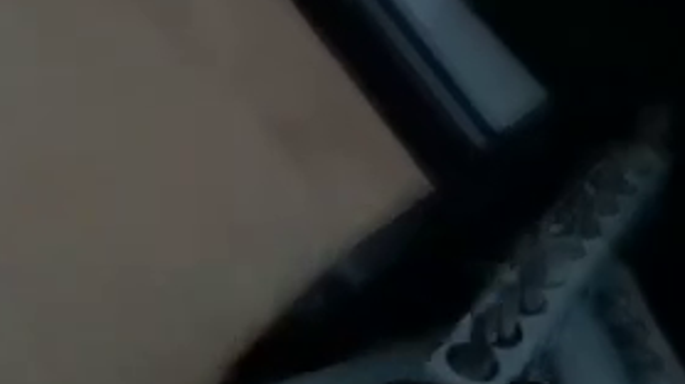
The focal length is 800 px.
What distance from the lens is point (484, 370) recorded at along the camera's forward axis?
0.12m

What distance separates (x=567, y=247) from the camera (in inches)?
5.55

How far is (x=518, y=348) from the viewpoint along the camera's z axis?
0.12 m

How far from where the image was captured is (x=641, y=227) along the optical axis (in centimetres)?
15.6

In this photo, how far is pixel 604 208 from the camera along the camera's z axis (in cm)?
15.0

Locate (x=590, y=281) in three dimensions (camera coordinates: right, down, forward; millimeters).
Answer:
(44, 16, 140)

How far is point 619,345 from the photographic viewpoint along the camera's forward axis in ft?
0.46

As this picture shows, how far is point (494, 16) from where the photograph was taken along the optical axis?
0.673 ft

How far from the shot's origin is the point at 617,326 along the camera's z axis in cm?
14.3

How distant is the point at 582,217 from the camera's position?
0.15 meters

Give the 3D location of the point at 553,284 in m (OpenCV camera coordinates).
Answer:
(0.036, 0.016, 0.133)
